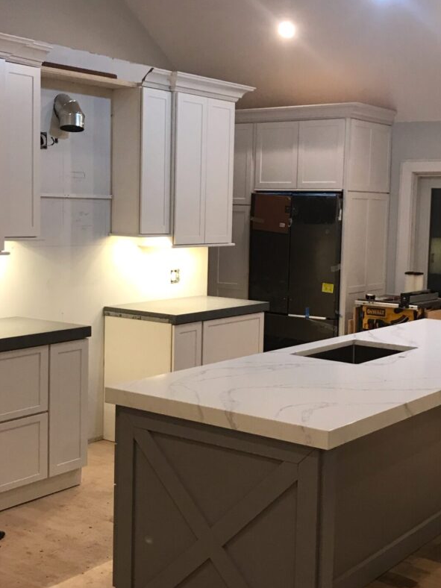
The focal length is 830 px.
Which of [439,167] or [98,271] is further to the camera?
[439,167]

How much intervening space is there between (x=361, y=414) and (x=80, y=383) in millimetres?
2196

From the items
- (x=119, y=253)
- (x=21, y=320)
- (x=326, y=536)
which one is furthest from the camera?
(x=119, y=253)

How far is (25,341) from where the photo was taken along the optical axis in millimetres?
4090

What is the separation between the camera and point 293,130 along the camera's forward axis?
263 inches

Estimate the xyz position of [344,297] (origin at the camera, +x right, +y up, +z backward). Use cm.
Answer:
(96, -3, -648)

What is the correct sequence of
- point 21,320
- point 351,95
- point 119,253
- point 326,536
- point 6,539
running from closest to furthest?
point 326,536, point 6,539, point 21,320, point 119,253, point 351,95

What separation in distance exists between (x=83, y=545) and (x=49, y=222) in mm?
2014

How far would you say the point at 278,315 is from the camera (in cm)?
677

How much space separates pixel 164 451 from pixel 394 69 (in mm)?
4223

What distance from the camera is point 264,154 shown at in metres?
6.87

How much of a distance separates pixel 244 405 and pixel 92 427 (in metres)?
2.88

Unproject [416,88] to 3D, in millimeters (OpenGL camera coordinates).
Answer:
(1479, 1555, -6288)

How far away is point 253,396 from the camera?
2777mm

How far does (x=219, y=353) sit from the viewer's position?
5495mm

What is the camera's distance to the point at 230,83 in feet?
18.6

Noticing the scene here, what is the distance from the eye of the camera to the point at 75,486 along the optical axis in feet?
14.8

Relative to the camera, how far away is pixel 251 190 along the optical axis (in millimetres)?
6969

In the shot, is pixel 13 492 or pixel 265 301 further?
pixel 265 301

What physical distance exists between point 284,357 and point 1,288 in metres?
1.93

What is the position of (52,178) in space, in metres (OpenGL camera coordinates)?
(-1.00, 0.68, -4.93)

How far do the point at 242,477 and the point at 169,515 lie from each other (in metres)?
0.34

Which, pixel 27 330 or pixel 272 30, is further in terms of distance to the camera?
pixel 272 30
